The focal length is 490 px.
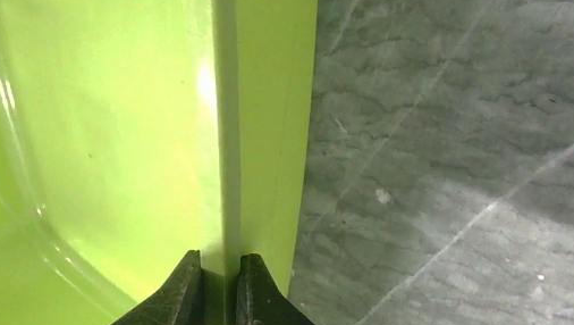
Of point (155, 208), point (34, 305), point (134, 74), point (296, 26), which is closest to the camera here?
point (296, 26)

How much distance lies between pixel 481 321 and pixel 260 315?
0.116 metres

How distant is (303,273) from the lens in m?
0.224

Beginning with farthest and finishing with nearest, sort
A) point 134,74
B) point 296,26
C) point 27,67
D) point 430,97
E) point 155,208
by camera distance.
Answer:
1. point 27,67
2. point 155,208
3. point 134,74
4. point 430,97
5. point 296,26

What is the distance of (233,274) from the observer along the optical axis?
125mm

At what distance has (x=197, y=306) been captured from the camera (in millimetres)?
95

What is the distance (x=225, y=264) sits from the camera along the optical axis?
12.3 centimetres

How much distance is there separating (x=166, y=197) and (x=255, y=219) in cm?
13.0

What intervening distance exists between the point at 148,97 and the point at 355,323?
0.142m

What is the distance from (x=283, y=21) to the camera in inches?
5.00

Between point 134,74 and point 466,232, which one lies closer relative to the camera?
point 466,232

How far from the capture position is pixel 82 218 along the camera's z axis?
33.1cm

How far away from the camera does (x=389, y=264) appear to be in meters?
0.191

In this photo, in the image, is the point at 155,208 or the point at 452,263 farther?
the point at 155,208

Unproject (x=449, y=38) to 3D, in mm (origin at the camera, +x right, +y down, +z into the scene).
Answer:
(46, -35, 148)

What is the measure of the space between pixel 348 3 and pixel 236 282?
0.095 metres

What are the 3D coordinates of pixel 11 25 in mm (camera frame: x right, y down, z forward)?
(-165, -82, 286)

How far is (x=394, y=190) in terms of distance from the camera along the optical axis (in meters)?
0.178

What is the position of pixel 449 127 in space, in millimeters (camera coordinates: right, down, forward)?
(50, -10, 158)

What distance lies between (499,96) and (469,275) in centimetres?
6.3

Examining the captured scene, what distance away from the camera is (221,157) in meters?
0.108

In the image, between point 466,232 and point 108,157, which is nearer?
point 466,232

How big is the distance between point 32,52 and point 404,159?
0.230 m
